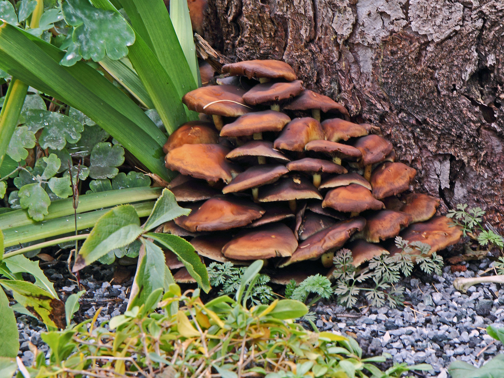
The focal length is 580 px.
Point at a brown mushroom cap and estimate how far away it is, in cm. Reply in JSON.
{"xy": [325, 240], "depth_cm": 37.8}
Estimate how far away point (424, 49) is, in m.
0.419
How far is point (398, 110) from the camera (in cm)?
43.7
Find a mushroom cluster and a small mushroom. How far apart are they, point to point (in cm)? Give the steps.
Mushroom cluster: at (289, 177), depth ≈ 40.1 cm
Small mushroom: at (220, 215), depth ≈ 38.4 cm
Offset across the image ≈ 5.3 cm
Depth offset = 40.1 - 38.4 = 1.7 cm
Straight-line distance = √(offset across the image² + depth offset²) = √(5.3² + 1.7²) = 5.6 cm
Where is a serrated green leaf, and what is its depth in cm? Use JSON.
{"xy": [110, 235], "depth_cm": 30.2}
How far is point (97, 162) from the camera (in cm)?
45.9
